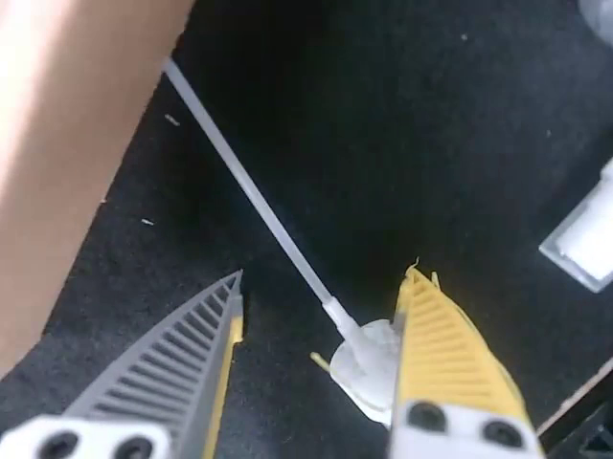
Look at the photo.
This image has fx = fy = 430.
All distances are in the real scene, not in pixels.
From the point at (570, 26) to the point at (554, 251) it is 6 centimeters.
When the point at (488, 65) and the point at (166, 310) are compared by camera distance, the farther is the point at (166, 310).
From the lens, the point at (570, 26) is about 11 centimeters away.
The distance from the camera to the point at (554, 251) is 13 centimeters.
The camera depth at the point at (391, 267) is 13 centimeters.
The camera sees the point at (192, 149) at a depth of 12 centimeters.
